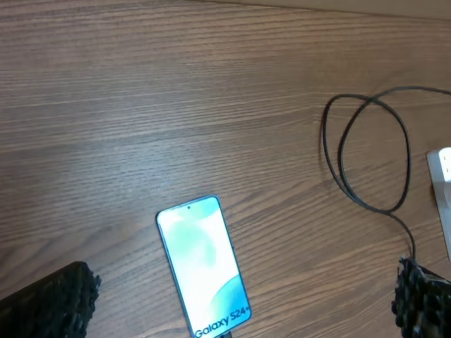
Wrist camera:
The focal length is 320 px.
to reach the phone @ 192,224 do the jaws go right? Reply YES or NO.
NO

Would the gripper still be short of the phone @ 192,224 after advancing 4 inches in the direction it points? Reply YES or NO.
YES

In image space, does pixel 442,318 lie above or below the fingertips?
below

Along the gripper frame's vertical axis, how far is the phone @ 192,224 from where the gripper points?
down by 5.9 inches

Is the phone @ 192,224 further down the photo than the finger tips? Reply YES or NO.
NO

